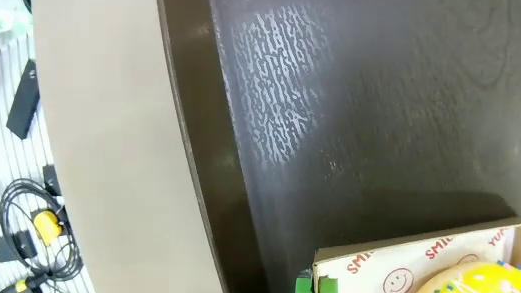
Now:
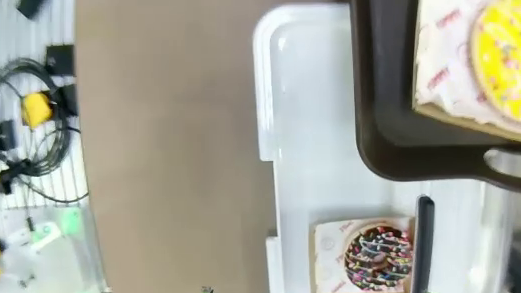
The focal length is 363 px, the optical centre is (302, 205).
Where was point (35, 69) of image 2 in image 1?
[37, 191]
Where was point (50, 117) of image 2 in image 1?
[61, 233]
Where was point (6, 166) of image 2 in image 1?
[31, 273]
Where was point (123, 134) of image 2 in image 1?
[125, 278]
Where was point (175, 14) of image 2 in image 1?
[145, 168]
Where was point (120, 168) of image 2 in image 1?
out of view
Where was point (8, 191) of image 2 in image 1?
out of view
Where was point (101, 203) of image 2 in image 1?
out of view
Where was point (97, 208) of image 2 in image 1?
out of view
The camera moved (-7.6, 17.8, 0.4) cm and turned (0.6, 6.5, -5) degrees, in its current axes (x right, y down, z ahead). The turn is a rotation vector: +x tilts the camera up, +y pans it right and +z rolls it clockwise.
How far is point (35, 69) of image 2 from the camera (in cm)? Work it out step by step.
In image 1: (37, 191)
Lens distortion: too large to triangulate
Depth by eye ≈ 50.2 cm
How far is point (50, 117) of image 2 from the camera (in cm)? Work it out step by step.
In image 1: (61, 233)
Lens distortion: too large to triangulate
Depth by eye ≈ 54.6 cm
